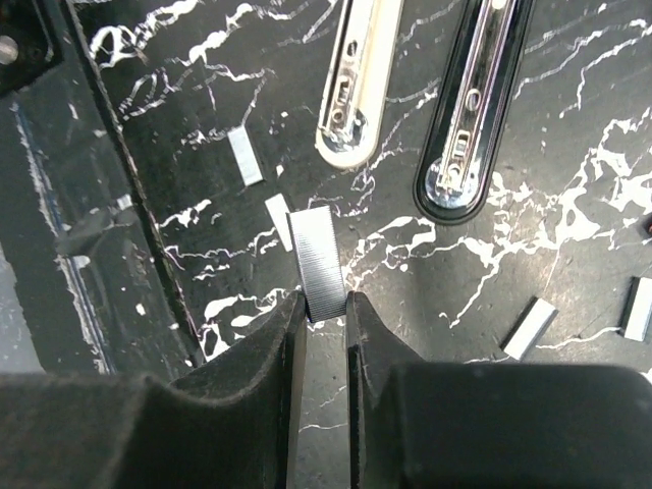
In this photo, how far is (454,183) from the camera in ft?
0.726

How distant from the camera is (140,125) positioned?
30.9 cm

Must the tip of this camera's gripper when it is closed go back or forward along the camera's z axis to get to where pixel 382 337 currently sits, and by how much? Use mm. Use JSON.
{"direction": "back", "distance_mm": 49}

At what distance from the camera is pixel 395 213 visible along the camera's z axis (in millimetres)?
260

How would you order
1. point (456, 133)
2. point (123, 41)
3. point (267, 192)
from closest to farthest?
1. point (456, 133)
2. point (267, 192)
3. point (123, 41)

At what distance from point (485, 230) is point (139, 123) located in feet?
0.785

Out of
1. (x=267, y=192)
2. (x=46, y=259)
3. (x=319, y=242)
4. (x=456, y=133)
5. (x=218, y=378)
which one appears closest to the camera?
(x=218, y=378)

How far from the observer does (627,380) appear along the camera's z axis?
3.2 centimetres

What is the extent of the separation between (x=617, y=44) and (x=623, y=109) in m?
0.035

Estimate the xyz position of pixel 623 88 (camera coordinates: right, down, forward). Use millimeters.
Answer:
(158, -83, 224)

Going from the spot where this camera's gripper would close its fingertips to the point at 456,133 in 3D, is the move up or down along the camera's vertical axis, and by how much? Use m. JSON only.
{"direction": "up", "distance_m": 0.075}

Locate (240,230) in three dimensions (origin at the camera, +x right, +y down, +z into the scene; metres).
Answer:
(-0.054, -0.009, 0.288)

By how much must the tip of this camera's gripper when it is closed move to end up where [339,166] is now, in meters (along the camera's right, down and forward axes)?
(0.008, -0.066, 0.115)

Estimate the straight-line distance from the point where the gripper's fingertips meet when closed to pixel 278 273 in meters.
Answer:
0.135

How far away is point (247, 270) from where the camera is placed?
28.8cm

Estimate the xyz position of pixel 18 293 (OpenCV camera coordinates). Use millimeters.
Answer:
(-230, 37, 341)

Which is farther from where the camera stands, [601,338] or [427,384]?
[601,338]

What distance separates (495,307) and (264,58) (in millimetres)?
207

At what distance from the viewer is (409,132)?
0.257 meters

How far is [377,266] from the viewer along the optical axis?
0.263 meters

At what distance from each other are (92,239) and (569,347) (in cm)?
31.9

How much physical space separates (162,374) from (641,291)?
0.982 feet

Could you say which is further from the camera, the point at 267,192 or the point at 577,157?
the point at 267,192

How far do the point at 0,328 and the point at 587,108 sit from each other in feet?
1.408

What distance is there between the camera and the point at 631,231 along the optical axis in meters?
0.224

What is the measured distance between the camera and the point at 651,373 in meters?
0.222
